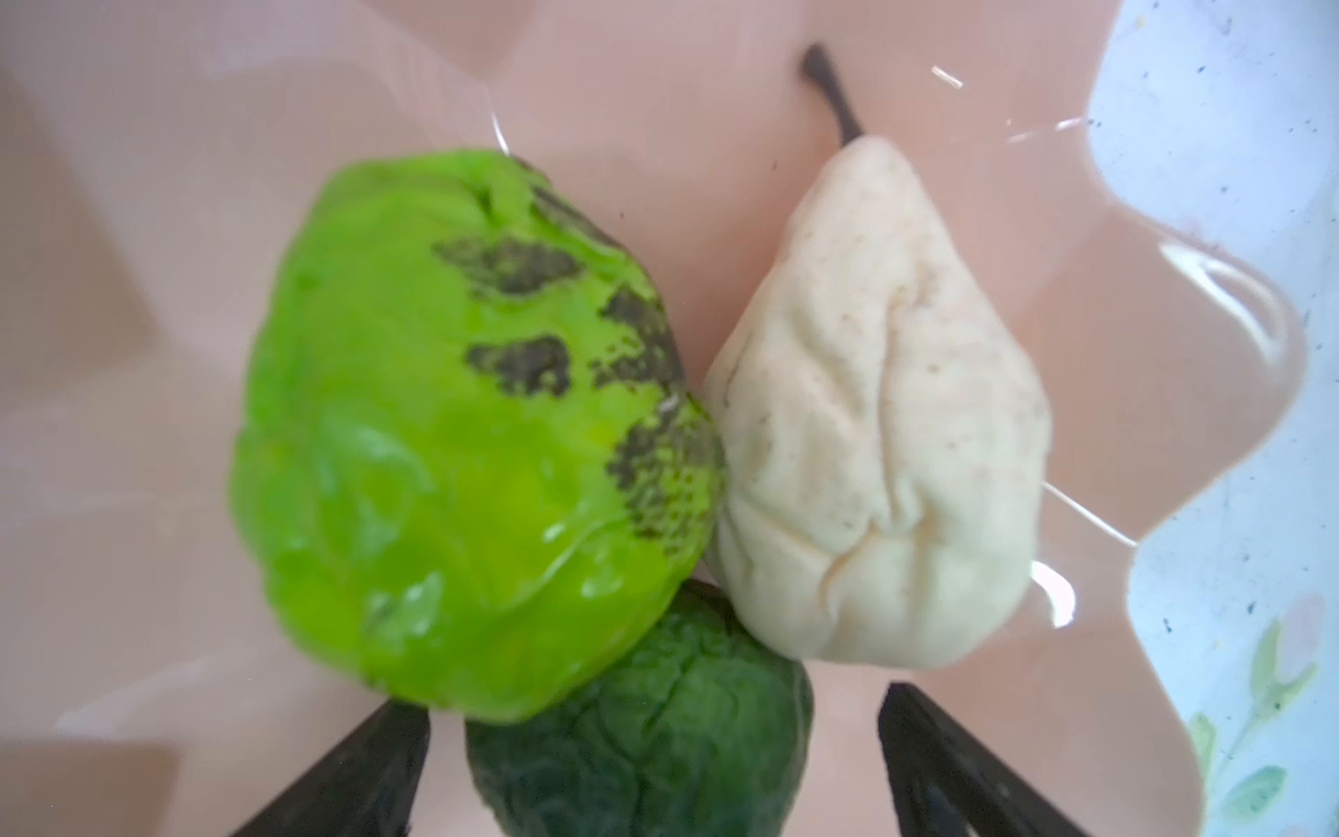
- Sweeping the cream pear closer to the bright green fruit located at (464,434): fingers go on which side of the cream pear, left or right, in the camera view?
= right
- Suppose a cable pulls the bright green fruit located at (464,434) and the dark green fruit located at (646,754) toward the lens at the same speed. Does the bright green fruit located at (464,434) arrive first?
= yes
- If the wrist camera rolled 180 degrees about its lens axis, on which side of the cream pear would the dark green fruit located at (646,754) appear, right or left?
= right
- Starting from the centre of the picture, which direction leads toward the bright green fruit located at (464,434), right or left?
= left
